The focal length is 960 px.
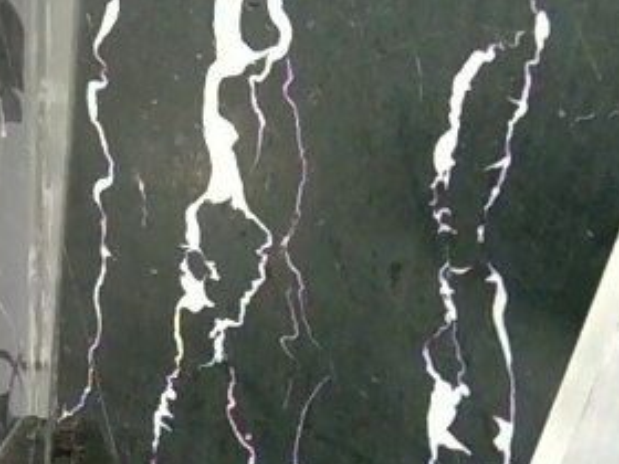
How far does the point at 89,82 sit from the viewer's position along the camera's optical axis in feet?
0.766

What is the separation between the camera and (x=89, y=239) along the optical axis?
0.804 feet

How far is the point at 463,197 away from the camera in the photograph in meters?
0.192

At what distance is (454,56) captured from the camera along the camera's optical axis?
0.187 m

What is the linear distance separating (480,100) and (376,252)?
3.7 centimetres

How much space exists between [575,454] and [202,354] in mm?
98

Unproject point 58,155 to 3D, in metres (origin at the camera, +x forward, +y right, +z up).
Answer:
(0.244, -0.065, 0.020)

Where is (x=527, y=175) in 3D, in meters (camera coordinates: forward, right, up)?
(0.185, 0.038, 0.010)

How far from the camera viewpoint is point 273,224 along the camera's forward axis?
0.705 ft

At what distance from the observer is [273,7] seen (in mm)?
204

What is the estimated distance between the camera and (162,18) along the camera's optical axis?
0.718ft

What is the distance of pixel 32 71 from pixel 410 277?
11.2cm

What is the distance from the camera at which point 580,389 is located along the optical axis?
166 mm

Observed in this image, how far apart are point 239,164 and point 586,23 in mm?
76

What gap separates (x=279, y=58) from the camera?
0.675 ft

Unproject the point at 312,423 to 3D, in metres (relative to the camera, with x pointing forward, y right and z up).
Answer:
(0.221, 0.000, -0.044)

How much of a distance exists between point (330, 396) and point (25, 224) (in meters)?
0.099

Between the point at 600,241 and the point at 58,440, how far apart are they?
4.08 inches
